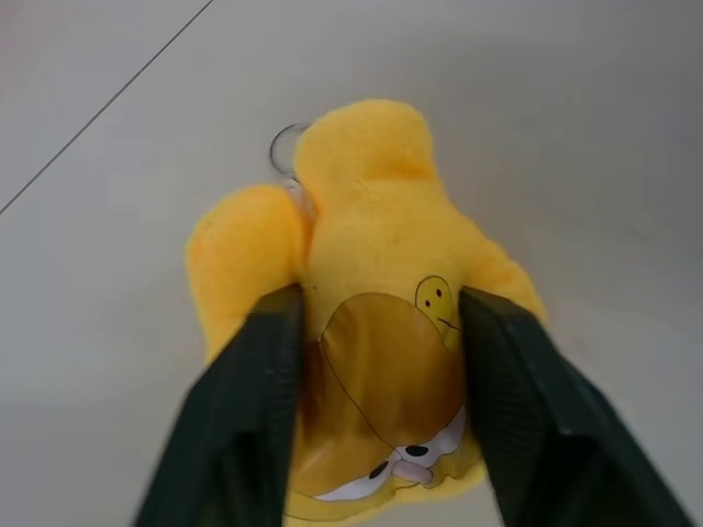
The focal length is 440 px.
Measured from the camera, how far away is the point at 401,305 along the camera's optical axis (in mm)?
85

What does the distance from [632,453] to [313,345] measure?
56mm

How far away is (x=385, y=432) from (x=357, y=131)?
0.066 metres

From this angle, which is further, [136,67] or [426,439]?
[136,67]

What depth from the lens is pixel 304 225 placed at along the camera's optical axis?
0.339 ft

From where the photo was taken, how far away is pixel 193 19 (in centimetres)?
20.9

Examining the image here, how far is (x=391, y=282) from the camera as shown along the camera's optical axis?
0.087m

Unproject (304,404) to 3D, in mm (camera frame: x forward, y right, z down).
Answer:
(87, -9, 28)

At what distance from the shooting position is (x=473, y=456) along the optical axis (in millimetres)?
90

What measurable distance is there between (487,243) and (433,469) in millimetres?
52

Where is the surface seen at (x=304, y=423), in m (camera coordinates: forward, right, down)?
(0.087, -0.009, 0.032)

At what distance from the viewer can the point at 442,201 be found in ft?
0.338

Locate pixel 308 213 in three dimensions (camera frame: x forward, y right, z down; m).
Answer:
(0.105, -0.010, -0.013)

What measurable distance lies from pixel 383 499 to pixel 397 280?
4.8cm

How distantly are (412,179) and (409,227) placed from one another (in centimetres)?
1.5

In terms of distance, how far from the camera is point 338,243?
93 millimetres

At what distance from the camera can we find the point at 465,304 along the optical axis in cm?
8.9

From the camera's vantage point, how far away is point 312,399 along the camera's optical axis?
86 millimetres

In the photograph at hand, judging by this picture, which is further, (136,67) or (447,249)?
(136,67)
